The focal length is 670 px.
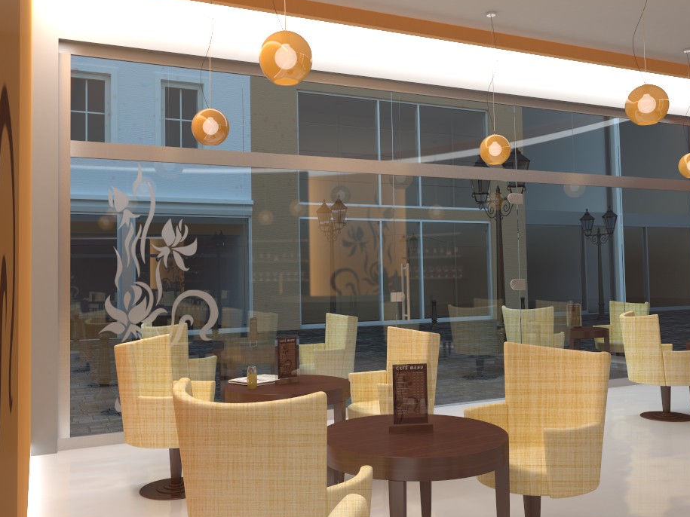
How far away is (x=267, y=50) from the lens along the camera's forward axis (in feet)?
11.8

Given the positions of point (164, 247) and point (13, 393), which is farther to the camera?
point (164, 247)

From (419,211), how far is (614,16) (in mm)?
2776

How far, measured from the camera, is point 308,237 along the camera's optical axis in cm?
668

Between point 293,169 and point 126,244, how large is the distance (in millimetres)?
1760

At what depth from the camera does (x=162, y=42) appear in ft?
19.9

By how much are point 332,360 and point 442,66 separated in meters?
3.40

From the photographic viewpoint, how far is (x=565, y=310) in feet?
26.3

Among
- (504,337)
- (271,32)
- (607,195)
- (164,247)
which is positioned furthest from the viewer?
(607,195)

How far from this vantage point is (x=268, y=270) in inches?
256

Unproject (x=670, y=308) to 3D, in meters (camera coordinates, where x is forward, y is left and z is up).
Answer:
(8.76, -4.26, -0.66)

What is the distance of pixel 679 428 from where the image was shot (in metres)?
6.03

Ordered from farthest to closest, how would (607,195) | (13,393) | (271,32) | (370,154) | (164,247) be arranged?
1. (607,195)
2. (370,154)
3. (271,32)
4. (164,247)
5. (13,393)

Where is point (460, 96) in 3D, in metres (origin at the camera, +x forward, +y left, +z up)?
(7.49, -1.30, 1.82)

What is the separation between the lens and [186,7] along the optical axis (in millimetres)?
6019

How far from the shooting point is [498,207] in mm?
7668

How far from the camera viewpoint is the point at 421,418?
3.14 meters

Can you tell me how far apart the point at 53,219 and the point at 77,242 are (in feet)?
0.91

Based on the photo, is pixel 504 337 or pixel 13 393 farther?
pixel 504 337

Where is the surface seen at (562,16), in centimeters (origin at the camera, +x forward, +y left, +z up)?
(669, -220, 244)

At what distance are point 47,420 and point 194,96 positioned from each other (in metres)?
3.12

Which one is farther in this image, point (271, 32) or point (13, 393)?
point (271, 32)

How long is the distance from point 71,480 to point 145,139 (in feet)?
9.64
